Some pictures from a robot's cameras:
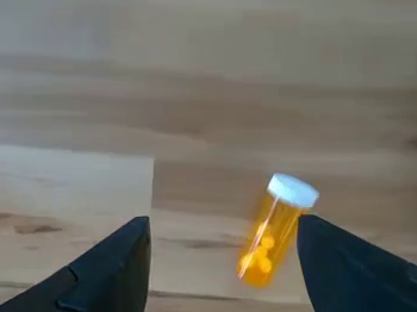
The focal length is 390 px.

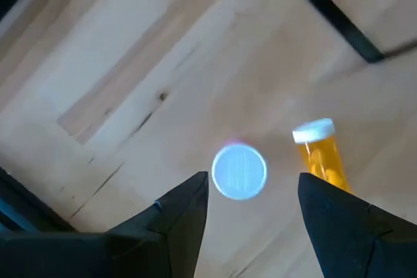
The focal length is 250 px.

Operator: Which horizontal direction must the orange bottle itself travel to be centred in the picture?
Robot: Left.
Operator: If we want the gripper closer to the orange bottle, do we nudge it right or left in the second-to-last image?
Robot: Right.
